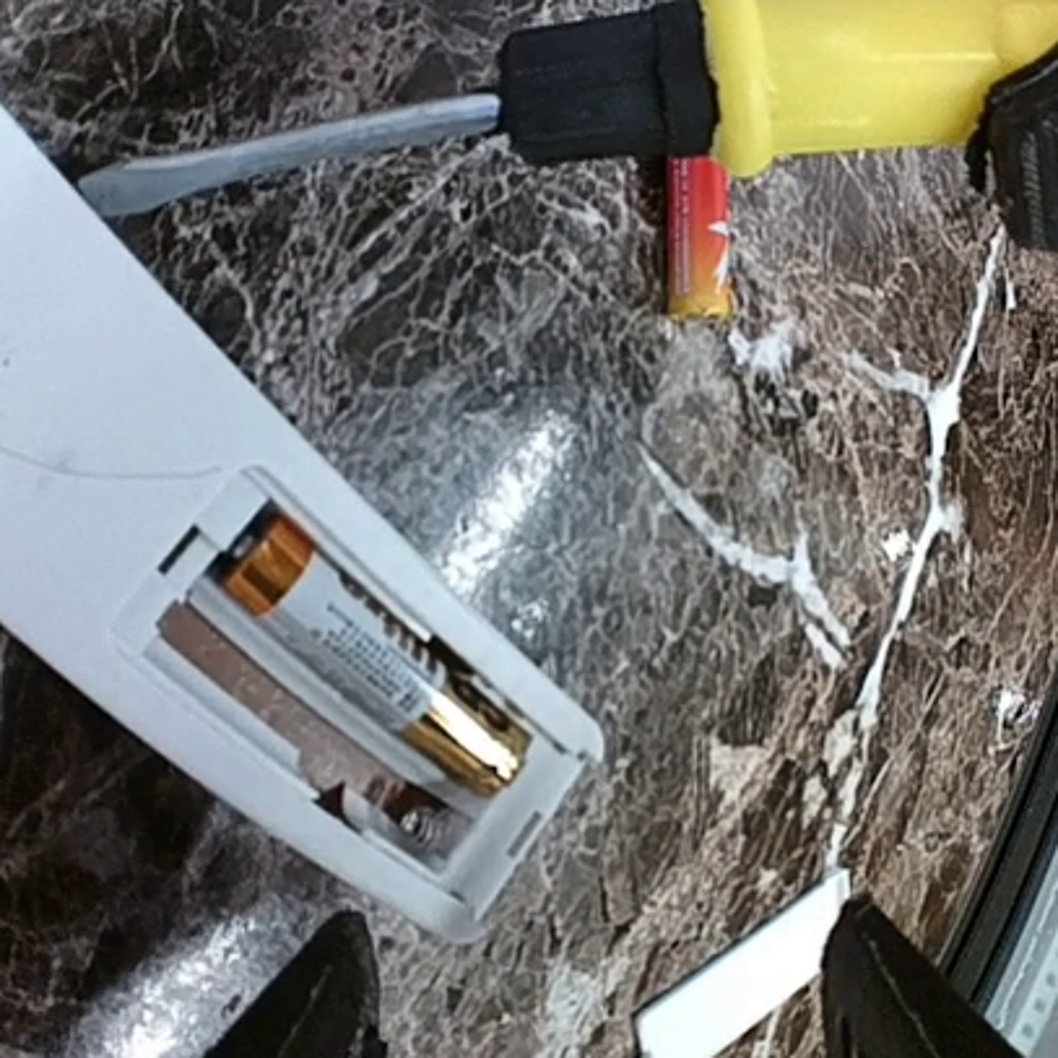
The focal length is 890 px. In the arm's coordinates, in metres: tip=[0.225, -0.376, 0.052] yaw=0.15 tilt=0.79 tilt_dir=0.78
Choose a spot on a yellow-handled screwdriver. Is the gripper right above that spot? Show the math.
Yellow-handled screwdriver: pixel (747, 74)
Where the gripper would land: (507, 896)
Gap right in the image ≈ -0.008 m (measured in the arm's xy plane; from this camera angle, the point appears right of the landing spot)
Gap up in the image ≈ 0.086 m
Image right, in the arm's axes = (cos(yaw), sin(yaw)) = (cos(0.15), sin(0.15)) = (0.989, 0.149)
Image up, in the arm's axes = (-sin(yaw), cos(yaw)) = (-0.149, 0.989)
Move = gap right × image right + gap up × image up = -0.008 × (0.989, 0.149) + 0.086 × (-0.149, 0.989) = (-0.021, 0.084) m
Goal = tip + move = (0.225, -0.376) + (-0.021, 0.084) = (0.204, -0.292) m
Distance to move = √((-0.021)² + 0.084²) = 0.087 m
Lined up (within 0.02 m)? 0.087 ≥ 0.02, so no
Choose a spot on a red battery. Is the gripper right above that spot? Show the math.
Red battery: pixel (700, 188)
Where the gripper would land: (507, 896)
Gap right in the image ≈ 0.045 m
Gap up in the image ≈ 0.103 m
Image right, in the arm's axes = (cos(yaw), sin(yaw)) = (cos(0.15), sin(0.15)) = (0.989, 0.149)
Image up, in the arm's axes = (-sin(yaw), cos(yaw)) = (-0.149, 0.989)
Move = gap right × image right + gap up × image up = 0.045 × (0.989, 0.149) + 0.103 × (-0.149, 0.989) = (0.029, 0.109) m
Goal = tip + move = (0.225, -0.376) + (0.029, 0.109) = (0.254, -0.267) m
Distance to move = √(0.029² + 0.109²) = 0.113 m
Lined up (within 0.02 m)? 0.113 ≥ 0.02, so no
